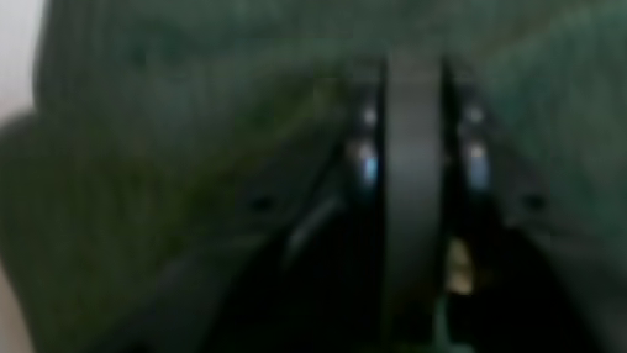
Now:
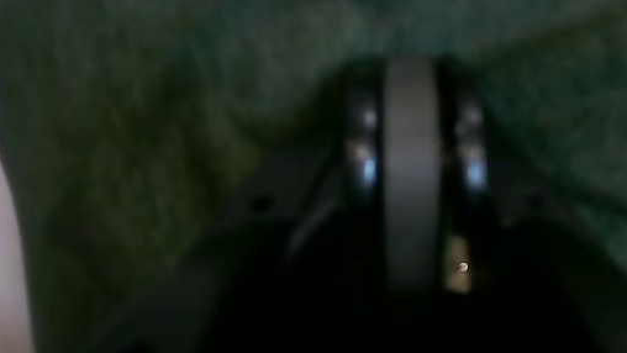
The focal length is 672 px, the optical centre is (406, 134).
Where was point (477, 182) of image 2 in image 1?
on the gripper
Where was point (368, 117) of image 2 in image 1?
on the gripper
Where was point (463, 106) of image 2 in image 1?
on the gripper
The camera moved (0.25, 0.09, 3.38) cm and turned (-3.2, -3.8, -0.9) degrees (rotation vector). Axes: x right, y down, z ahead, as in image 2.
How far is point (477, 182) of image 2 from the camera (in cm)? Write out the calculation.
In image 1: it moves with the camera, so can't triangulate
Depth by eye ≈ 9.6 cm
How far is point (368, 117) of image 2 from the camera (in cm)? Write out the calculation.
In image 1: it moves with the camera, so can't triangulate
Depth by eye ≈ 10.6 cm
